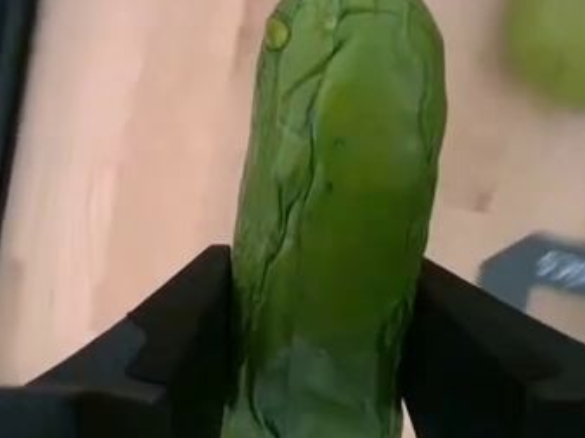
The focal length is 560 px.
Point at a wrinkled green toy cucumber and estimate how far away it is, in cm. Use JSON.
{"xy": [334, 206], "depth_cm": 7.8}
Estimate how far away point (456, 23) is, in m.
0.268
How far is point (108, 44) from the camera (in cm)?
30.0
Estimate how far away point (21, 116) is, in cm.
31.1
